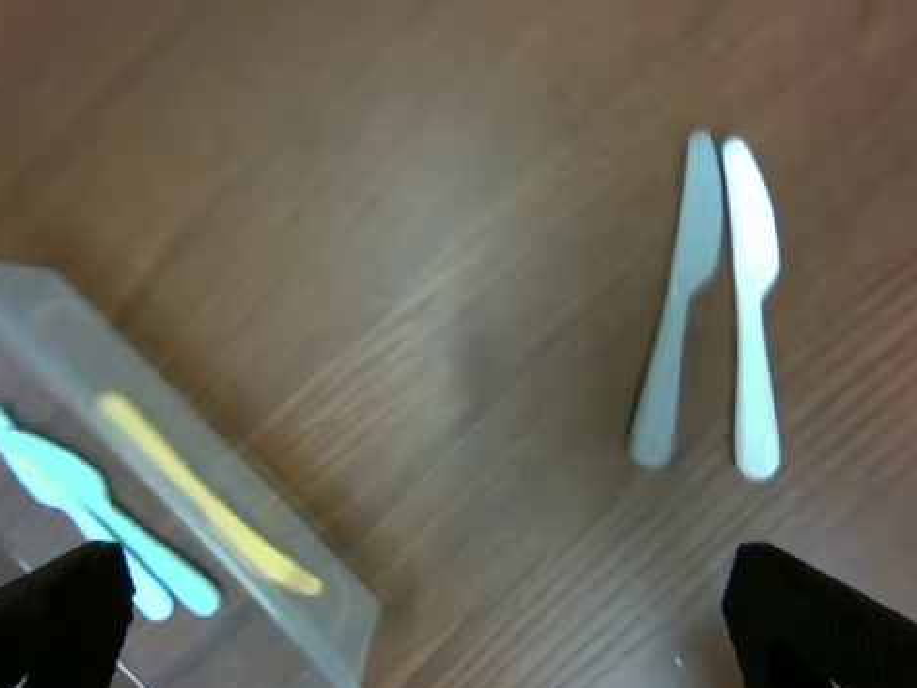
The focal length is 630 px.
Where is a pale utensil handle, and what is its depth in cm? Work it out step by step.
Location: (652, 435)
Edges: (648, 466), (673, 292)
Size in pixels = sqrt((673 - 648)^2 + (466 - 292)^2) = 176 px
True size ≈ 9.6 cm
Depth = focal length * true size / size in pixels = 630 * 9.6 / 176 = 34.4 cm
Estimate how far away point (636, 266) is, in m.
0.338
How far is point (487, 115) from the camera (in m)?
0.344
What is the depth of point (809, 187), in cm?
32.2
